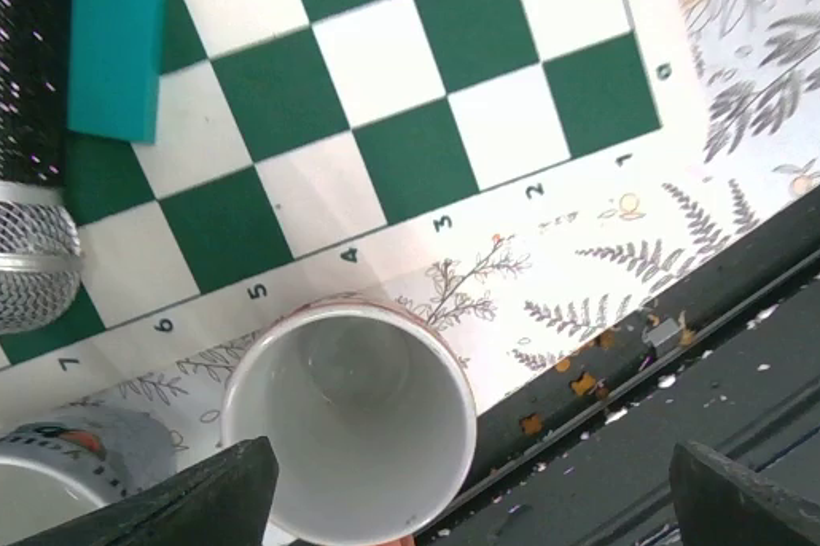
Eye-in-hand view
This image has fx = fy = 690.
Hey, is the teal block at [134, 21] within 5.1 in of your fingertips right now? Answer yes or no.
No.

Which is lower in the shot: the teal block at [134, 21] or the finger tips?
The finger tips.

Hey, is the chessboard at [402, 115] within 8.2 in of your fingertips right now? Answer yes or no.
Yes.

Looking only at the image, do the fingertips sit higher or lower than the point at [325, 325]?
Lower.

